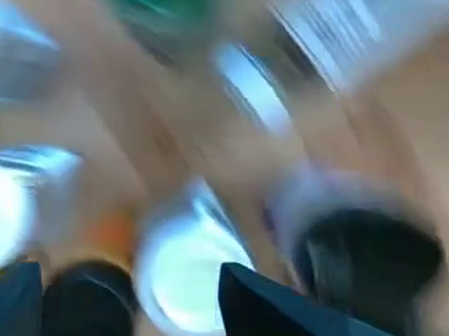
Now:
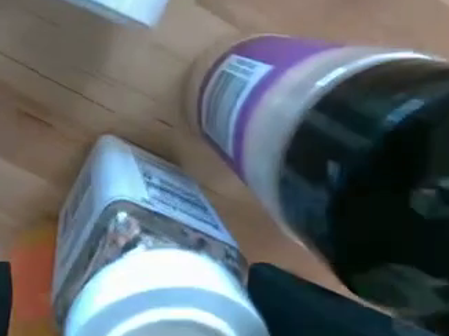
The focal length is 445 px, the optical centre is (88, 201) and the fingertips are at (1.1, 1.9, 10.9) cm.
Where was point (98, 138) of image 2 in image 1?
[193, 177]
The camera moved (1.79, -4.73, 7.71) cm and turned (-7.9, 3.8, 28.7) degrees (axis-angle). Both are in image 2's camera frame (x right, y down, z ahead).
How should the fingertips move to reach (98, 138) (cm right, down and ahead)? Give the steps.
Same point in image 1: (193, 177)
Lens distortion: small
Corrected for the turn = (193, 177) rotated by (7.9, -3.8, -28.7) degrees = (126, 77)
Shift in y = 77 - 138 = -61 px
Pixels from centre = 77 - 201 = -124 px
Depth = (focal length · move down - pixels from centre · move ahead) / shift = (445 · (-4.73) - (-124) · 7.71) / (-61) = (-2104.85 - (-956.04)) / (-61) = -1148.81 / (-61) = 18.8 cm
Right of the camera = (x - centre x) · depth / focal length = (98 - 88) · 18.8 / 445 = 0.4 cm
Down from the camera = (y - centre y) · depth / focal length = (138 - 201) · 18.8 / 445 = -2.7 cm
Offset = (right, down, depth) - fingertips = (0.4, -2.7, 18.8) - (1.1, 1.9, 10.9) = (-0.7, -4.6, 7.9) cm
If I closed now, would that point be between the fingertips? no
